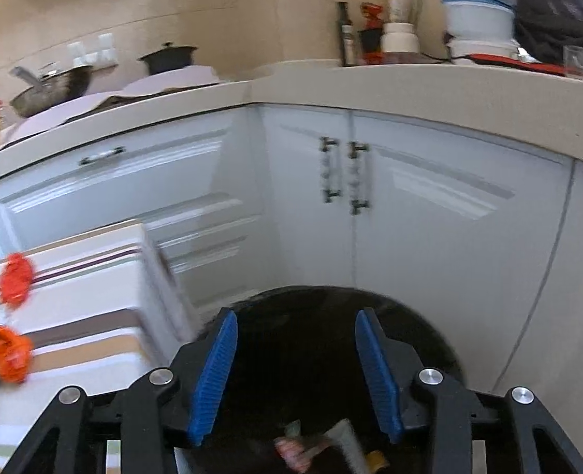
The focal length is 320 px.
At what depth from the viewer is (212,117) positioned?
74.5 cm

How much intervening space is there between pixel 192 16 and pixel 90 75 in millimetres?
513

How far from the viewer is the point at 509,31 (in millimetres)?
478

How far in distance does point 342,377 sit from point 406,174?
0.275 meters

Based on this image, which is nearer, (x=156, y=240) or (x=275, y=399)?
(x=275, y=399)

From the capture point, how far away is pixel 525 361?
0.905 feet

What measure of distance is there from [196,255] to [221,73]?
0.790 metres

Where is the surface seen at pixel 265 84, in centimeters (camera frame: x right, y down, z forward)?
(-6.0, -34.3, 66.0)

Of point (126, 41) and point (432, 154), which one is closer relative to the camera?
point (432, 154)

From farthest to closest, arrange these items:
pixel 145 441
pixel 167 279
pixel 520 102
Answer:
1. pixel 167 279
2. pixel 520 102
3. pixel 145 441

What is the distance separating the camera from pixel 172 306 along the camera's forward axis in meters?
0.438

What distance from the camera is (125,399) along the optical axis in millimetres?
64

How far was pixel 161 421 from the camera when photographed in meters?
0.061

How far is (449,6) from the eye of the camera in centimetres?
51.5

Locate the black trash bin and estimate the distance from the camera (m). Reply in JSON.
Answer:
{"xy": [431, 348], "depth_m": 0.287}

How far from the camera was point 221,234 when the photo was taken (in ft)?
2.932

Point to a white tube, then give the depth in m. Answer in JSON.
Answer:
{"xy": [350, 442], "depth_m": 0.331}

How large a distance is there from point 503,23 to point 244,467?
91.9 cm

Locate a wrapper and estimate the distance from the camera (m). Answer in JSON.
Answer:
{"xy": [293, 451], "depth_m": 0.323}

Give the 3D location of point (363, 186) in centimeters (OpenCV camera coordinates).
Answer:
(11.3, -8.0, 49.4)
